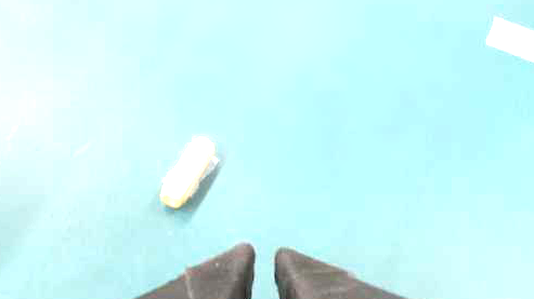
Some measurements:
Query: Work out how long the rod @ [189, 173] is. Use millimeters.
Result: 25 mm
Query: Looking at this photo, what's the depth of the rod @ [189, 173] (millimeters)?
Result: 206 mm
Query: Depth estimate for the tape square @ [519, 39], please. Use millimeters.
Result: 275 mm
